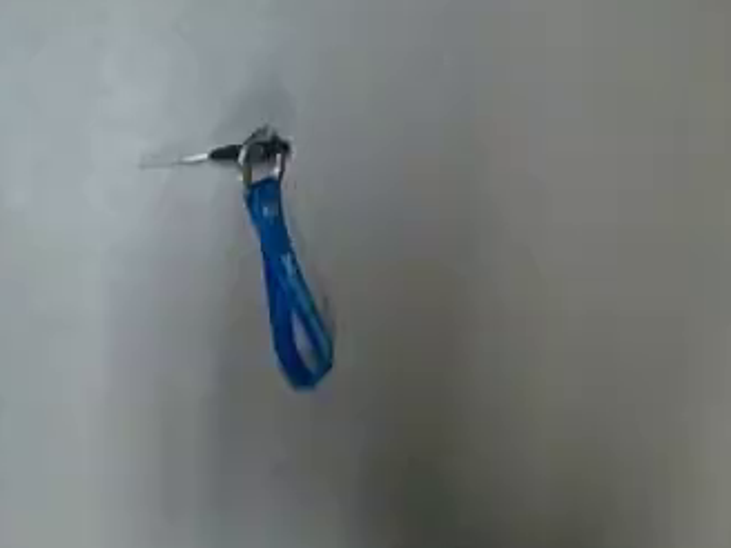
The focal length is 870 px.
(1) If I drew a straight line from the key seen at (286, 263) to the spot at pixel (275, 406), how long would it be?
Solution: roughly 6.9 centimetres
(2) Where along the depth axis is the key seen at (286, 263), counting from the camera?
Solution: About 39.4 centimetres from the camera.
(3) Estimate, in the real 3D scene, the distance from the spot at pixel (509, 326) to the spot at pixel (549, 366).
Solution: Around 2.9 centimetres.
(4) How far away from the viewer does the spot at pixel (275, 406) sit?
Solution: 40.7 centimetres.
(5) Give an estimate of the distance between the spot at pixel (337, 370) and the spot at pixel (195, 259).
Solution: Straight line: 8.6 centimetres.
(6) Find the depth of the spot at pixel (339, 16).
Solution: Roughly 39.2 centimetres from the viewpoint.
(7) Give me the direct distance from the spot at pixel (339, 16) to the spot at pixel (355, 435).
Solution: ~19.5 centimetres
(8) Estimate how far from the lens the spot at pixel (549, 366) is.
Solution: The camera is 42.8 centimetres from the spot at pixel (549, 366).
